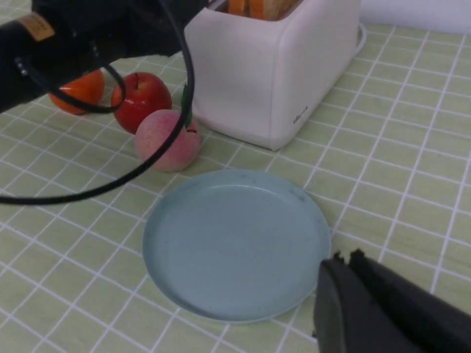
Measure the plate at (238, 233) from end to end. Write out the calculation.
Real span ≈ 18.9 cm
Edges: (143, 245), (330, 245)
Apparent span = 330 - 143 = 187 px
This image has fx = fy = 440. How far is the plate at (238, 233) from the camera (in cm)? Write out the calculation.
Depth = focal length * real span / apparent span = 440 * 18.9 / 187 = 44.5 cm
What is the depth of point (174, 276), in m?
0.45
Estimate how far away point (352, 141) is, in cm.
54.0
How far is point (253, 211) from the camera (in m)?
0.48
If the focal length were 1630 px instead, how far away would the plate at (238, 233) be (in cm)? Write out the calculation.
Depth = focal length * real span / apparent span = 1630 * 18.9 / 187 = 164.7 cm
